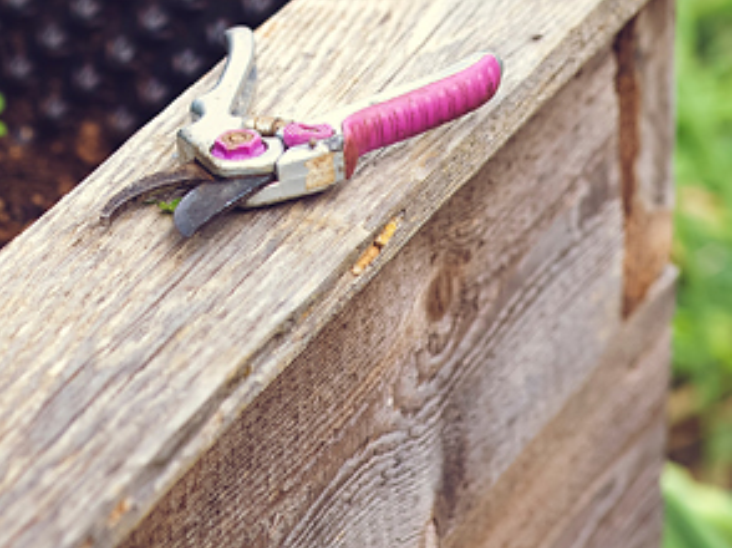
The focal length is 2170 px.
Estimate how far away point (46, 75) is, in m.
1.297
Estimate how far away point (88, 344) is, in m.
0.870
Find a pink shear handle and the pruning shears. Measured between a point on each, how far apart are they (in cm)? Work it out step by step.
Pink shear handle: pixel (419, 110), depth ≈ 95.1 cm
Pruning shears: pixel (292, 145), depth ≈ 93.0 cm
Gap in the image plane ≈ 5.9 cm
Depth gap = 95.1 − 93.0 = 2.1 cm
Total distance = √(gap in the image plane² + depth gap²) = √(5.9² + 2.1²) = 6.3 cm
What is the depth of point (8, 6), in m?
1.285
